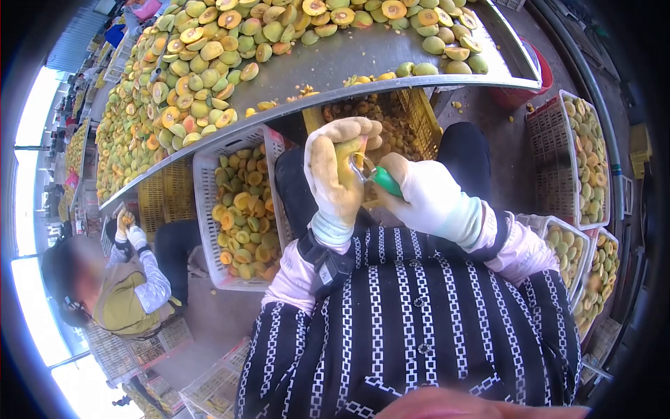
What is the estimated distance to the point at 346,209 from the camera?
244 mm

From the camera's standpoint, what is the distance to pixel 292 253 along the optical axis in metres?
0.295

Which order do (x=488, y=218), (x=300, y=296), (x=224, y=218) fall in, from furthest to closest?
(x=224, y=218), (x=300, y=296), (x=488, y=218)

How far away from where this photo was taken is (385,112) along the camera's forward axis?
78.3 cm

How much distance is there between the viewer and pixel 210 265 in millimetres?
707

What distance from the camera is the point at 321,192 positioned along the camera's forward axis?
0.221m

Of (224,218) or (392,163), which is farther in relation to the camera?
(224,218)

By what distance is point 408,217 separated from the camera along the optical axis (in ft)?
0.720

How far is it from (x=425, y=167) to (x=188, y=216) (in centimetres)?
117.0

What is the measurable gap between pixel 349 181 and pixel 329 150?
0.130 feet

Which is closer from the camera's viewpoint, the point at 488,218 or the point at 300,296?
the point at 488,218

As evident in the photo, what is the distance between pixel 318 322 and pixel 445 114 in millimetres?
884

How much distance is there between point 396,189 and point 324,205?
80 millimetres

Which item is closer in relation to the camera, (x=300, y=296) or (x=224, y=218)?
(x=300, y=296)

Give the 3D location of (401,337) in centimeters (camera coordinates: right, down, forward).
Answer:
(6.8, 12.6, 17.7)

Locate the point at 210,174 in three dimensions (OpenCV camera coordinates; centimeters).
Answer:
(-50.5, -14.9, 77.6)

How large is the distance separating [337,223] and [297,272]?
90 mm

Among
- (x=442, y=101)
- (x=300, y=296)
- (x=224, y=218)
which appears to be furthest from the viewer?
(x=224, y=218)

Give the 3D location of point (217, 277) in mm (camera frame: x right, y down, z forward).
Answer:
(-449, 260, 720)

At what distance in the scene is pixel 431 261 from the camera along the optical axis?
257 millimetres

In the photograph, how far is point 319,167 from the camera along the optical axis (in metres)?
0.203

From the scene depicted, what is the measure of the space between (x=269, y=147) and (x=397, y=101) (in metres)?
0.561

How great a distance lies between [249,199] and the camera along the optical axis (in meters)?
0.698
